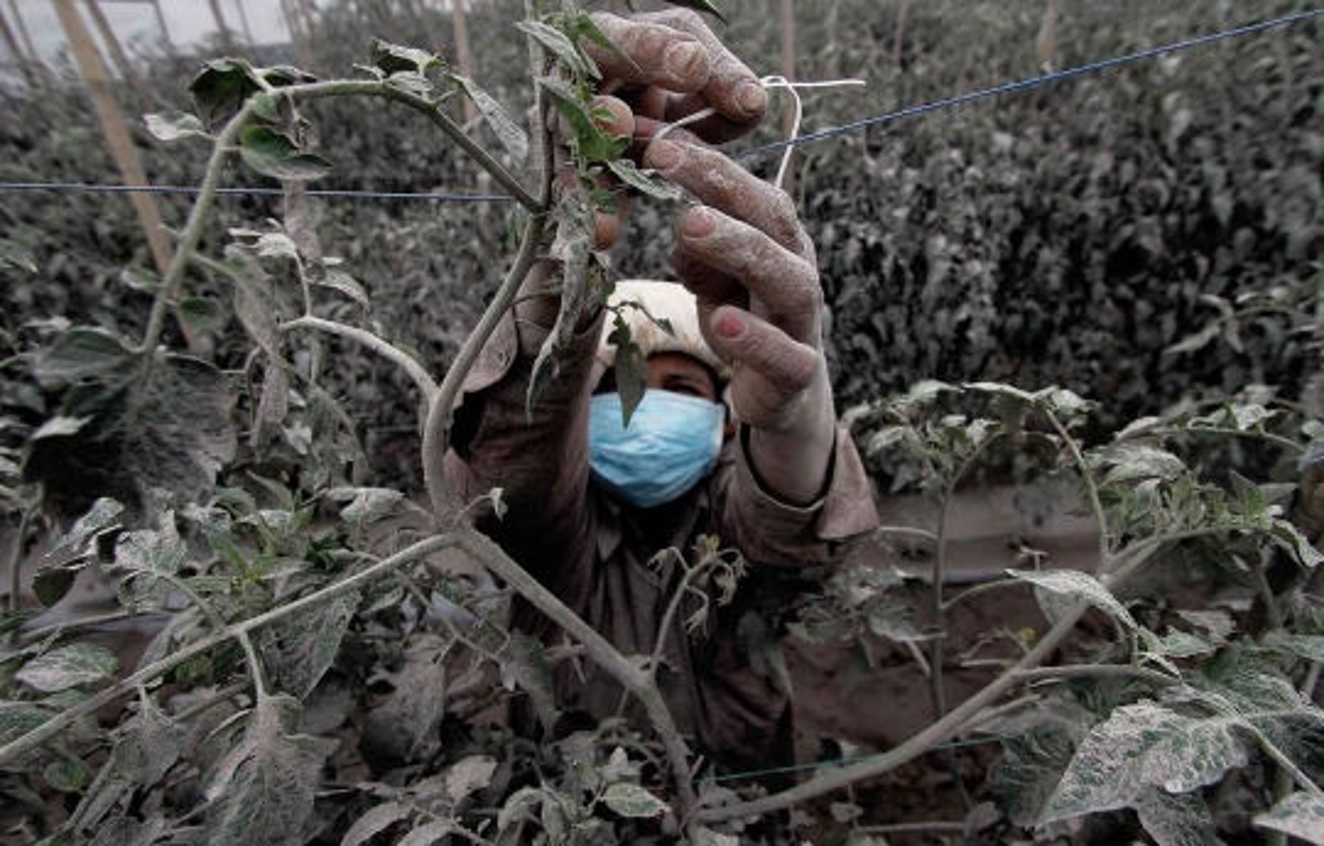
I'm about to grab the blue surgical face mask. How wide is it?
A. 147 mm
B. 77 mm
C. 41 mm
A
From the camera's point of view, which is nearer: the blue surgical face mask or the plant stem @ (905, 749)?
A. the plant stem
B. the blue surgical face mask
A
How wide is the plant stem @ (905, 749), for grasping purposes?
10 mm.
